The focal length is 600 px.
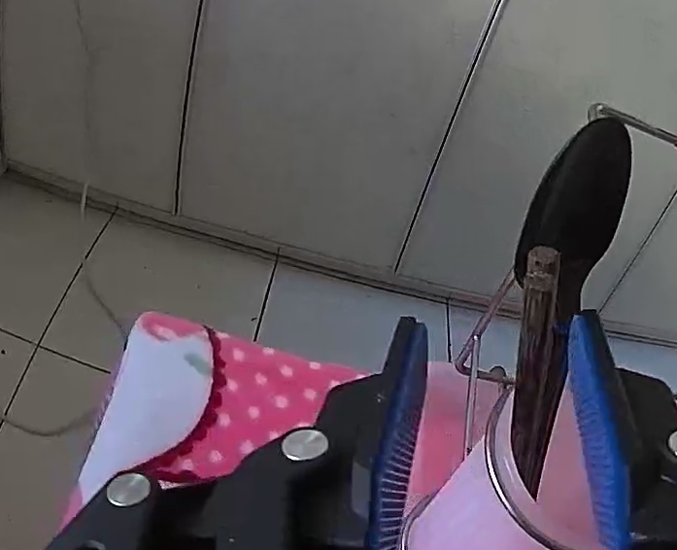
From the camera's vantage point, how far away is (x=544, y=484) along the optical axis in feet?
0.468

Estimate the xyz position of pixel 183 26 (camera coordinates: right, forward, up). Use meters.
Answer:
(-0.236, 0.780, 0.335)

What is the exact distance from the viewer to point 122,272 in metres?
0.980

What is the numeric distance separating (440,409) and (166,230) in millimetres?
863

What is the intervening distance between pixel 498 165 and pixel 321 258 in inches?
13.87

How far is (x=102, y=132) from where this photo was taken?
0.923m

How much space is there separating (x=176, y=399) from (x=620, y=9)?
2.329ft

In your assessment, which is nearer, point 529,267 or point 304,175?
point 529,267

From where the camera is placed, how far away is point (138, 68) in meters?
0.834

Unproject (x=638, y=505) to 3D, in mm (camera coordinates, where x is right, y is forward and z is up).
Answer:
(38, 70, -33)

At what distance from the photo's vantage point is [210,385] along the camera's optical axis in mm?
325

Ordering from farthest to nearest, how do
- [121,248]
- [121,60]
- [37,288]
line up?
[121,248], [37,288], [121,60]

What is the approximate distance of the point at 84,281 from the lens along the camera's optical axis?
947 mm

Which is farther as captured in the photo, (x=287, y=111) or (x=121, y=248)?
(x=121, y=248)

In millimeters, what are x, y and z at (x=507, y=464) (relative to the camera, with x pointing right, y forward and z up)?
(41, 145, -50)

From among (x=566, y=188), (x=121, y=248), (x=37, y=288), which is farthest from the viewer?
(x=121, y=248)

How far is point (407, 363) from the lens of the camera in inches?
4.26

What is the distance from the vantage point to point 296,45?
77.8 centimetres

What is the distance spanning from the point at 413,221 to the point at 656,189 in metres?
0.401

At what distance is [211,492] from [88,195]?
41.25 inches

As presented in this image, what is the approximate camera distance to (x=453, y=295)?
106.8cm

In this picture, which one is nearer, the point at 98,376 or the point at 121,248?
the point at 98,376

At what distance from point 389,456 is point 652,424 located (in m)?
0.041
